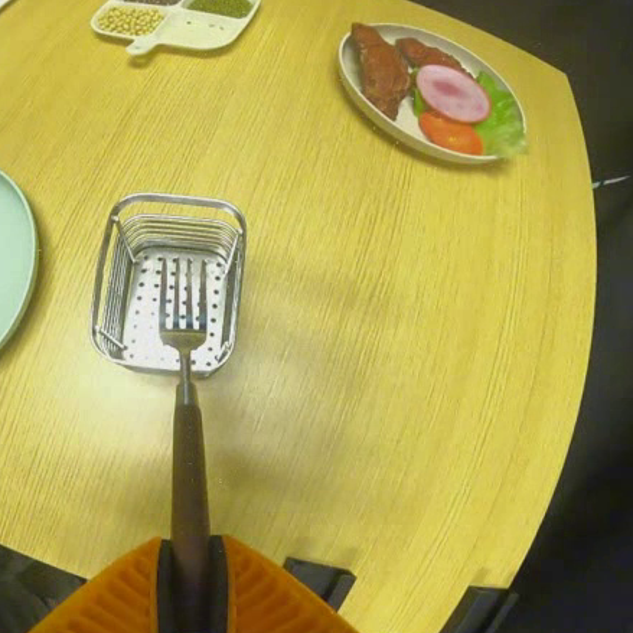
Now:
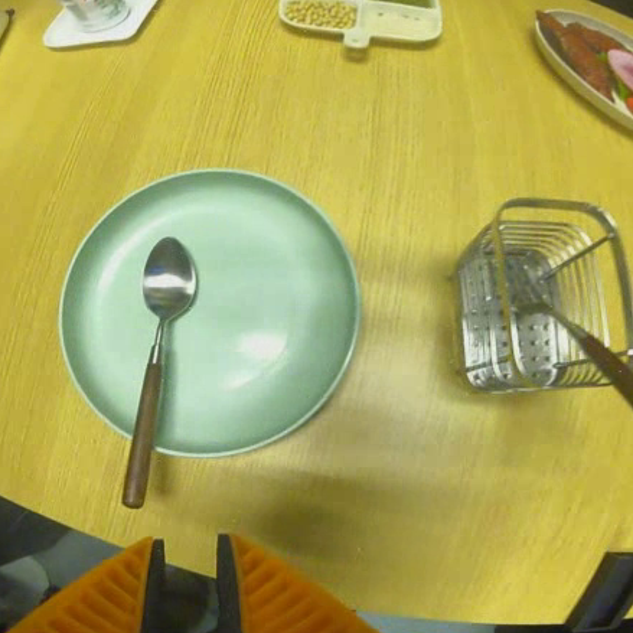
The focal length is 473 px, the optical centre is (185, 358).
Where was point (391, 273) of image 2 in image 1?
[85, 257]
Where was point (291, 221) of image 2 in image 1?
[6, 206]
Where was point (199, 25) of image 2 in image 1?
[31, 23]
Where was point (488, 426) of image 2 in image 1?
[147, 404]
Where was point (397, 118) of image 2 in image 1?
[143, 120]
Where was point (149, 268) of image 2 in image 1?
out of view
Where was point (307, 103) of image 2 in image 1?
[73, 102]
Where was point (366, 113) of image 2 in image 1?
[118, 114]
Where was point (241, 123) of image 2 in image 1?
[13, 117]
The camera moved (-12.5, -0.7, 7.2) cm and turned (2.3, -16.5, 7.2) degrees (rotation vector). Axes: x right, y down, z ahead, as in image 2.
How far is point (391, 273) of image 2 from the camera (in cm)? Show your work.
Same point in image 1: (85, 257)
Lens distortion: too large to triangulate
Estimated depth: about 28.9 cm
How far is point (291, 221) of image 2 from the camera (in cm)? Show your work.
Same point in image 1: (6, 206)
Lens distortion: too large to triangulate
Estimated depth: about 30.4 cm
